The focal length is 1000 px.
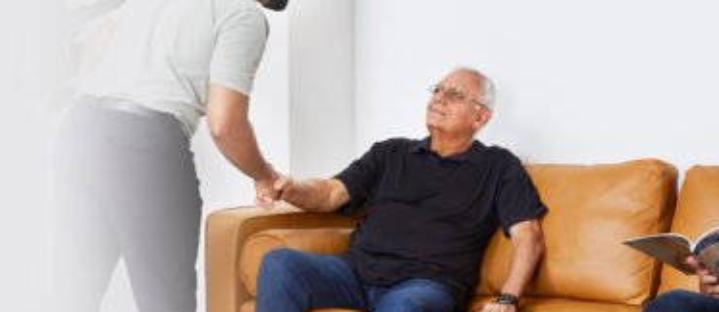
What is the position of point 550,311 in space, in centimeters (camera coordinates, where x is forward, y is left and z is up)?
(269, -49, -41)

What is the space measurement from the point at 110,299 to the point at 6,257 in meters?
2.83

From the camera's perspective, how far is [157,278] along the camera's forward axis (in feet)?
7.10

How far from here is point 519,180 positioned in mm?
2828

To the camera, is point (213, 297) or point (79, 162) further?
point (213, 297)

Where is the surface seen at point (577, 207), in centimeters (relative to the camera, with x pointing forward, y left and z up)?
(280, -58, -14)

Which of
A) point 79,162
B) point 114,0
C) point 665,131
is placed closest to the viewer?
point 79,162

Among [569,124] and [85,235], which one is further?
[569,124]

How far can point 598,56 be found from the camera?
10.2 feet

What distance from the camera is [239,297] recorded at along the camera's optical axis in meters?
2.71

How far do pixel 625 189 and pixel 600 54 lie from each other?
0.53m

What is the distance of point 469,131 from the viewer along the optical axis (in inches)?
115

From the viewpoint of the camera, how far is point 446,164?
9.46 ft

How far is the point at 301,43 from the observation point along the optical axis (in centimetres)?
337

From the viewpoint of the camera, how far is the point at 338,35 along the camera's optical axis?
349 centimetres

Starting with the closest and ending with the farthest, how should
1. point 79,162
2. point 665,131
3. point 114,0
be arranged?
point 79,162 < point 114,0 < point 665,131

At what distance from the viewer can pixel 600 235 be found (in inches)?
107

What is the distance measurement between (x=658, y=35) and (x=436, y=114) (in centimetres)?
67

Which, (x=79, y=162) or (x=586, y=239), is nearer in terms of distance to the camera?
(x=79, y=162)

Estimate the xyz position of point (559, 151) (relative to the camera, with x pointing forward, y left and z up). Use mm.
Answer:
(3185, -606, 12)

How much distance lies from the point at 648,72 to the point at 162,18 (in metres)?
1.51

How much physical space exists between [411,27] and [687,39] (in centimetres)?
89

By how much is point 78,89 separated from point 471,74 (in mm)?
1187
